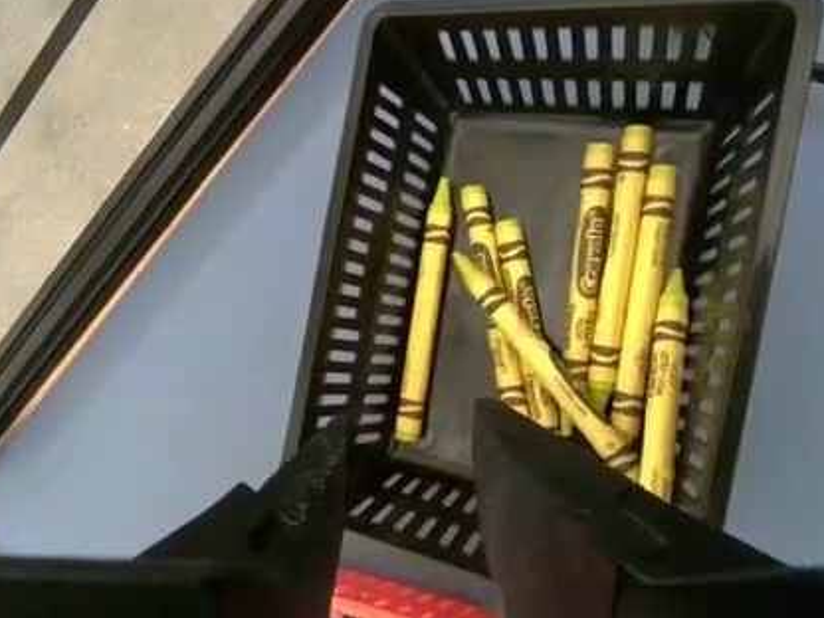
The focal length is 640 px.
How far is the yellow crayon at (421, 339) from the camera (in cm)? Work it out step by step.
Actual size ≈ 9.0 cm
Endpoints: (407, 439), (445, 179)
Size in pixels = √((445 − 407)² + (439 − 179)²) = 263 px
Distance from the camera = focal length × actual size / size in pixels = 640 × 9.0 / 263 = 21.9 cm
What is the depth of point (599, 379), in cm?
19.2
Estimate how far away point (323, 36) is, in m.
0.255
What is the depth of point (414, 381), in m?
0.219
